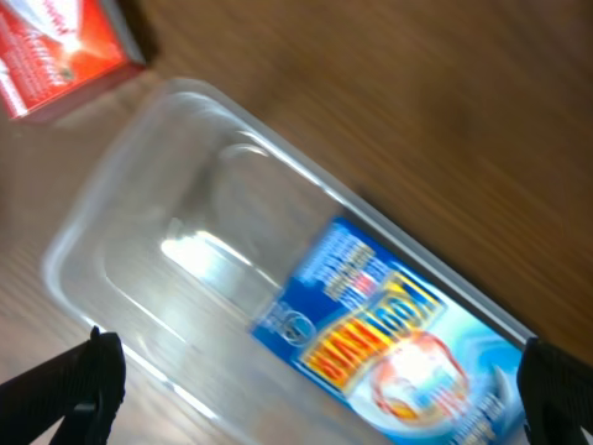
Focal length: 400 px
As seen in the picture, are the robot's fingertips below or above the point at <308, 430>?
above
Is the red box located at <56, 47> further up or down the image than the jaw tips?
up
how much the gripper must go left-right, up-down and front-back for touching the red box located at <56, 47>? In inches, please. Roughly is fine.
7 inches to the left, 3 inches up, 8 inches forward
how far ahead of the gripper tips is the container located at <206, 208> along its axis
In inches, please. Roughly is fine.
about 8 inches
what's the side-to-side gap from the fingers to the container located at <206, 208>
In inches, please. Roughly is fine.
3 inches to the left
